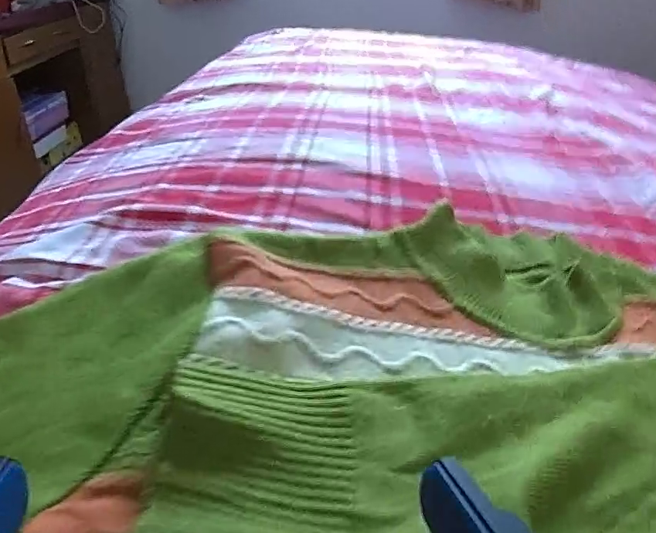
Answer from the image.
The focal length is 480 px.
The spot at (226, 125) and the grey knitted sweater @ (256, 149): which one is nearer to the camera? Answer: This photo doesn't show any grey knitted sweater.
